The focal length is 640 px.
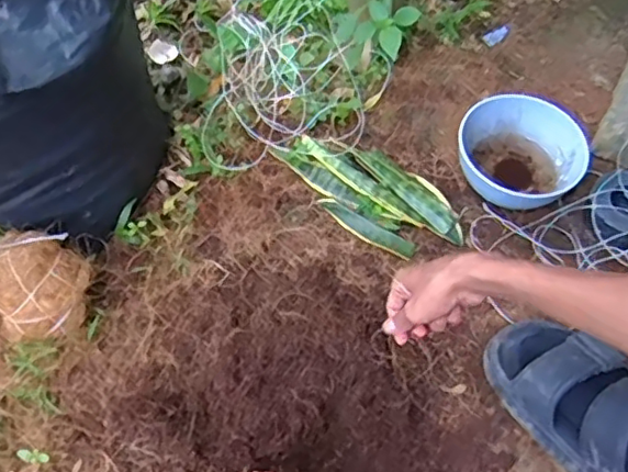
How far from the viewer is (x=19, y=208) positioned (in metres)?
0.663

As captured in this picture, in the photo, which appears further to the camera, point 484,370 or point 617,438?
point 484,370

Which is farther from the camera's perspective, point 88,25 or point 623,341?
point 88,25

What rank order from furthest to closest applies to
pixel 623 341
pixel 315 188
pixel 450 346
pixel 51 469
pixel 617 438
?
pixel 315 188 → pixel 450 346 → pixel 51 469 → pixel 617 438 → pixel 623 341

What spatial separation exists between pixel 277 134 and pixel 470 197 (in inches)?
10.50

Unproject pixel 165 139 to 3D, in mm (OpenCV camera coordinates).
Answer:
(-189, -122, 819)

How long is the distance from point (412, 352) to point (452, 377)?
0.158 ft

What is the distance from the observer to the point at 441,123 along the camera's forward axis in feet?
2.768

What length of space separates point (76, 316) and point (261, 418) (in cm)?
22.8

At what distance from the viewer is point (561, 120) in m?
0.762

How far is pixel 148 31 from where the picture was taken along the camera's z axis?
972mm

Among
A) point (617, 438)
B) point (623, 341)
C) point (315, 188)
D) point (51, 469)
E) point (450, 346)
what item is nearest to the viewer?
point (623, 341)

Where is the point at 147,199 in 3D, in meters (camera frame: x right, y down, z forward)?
(-0.207, -0.046, 0.804)

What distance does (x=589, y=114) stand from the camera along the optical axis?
857 mm

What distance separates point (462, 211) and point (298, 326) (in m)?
0.256

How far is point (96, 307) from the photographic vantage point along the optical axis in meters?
0.717

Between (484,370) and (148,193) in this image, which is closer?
(484,370)

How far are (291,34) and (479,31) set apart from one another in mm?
291

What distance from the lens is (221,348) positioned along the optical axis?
2.086 feet

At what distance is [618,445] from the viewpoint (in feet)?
1.830

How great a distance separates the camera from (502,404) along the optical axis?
653 millimetres

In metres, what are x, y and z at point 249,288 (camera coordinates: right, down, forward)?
(-0.072, 0.058, 0.722)

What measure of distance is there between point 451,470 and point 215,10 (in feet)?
2.382
